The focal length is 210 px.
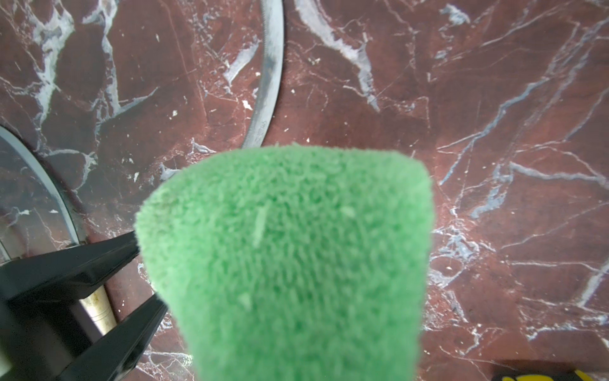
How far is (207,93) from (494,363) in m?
0.309

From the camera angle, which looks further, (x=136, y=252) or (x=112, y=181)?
(x=112, y=181)

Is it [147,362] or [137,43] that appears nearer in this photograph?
[137,43]

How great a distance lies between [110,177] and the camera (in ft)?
0.710

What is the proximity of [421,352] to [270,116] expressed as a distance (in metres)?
0.229

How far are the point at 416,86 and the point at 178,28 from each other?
172mm

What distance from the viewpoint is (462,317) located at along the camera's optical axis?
17.2cm

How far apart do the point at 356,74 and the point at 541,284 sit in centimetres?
18.8

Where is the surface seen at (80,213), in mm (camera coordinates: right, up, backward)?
(-249, -28, -243)

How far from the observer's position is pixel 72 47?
0.183 metres

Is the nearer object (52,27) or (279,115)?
(279,115)

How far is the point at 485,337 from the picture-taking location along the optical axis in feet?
0.564

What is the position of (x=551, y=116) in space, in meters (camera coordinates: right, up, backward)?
(0.146, 0.038, -0.123)

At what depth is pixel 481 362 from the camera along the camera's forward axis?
0.179 meters

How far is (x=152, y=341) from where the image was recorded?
11.16 inches

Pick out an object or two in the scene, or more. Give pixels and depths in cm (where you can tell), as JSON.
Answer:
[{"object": "green rag", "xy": [290, 257]}, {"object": "blade", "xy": [271, 76], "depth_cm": 15.2}]

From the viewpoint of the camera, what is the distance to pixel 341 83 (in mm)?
143

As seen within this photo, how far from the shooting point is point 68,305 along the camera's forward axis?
14.8cm
